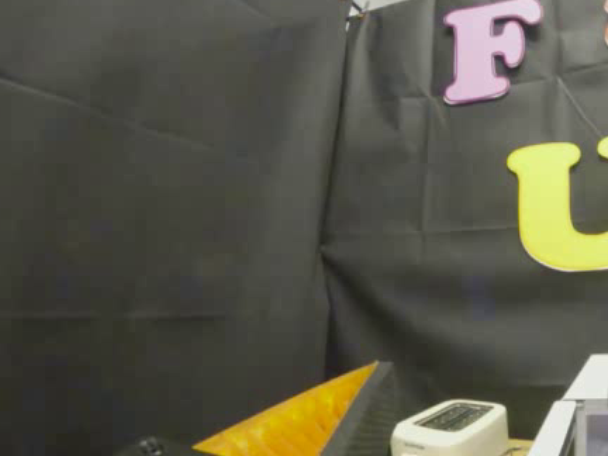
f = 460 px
### I want to know how far the spot at (228, 209) is from the camera.
About 103.2 centimetres from the camera.

### How far does the spot at (321, 265) sit from the spot at (344, 428)?
Close to 108.3 centimetres.

### the depth at the spot at (521, 308)?
About 86.3 centimetres.

### Using depth, how far is the spot at (521, 308) from the spot at (511, 213)?
My estimate is 24.5 centimetres.

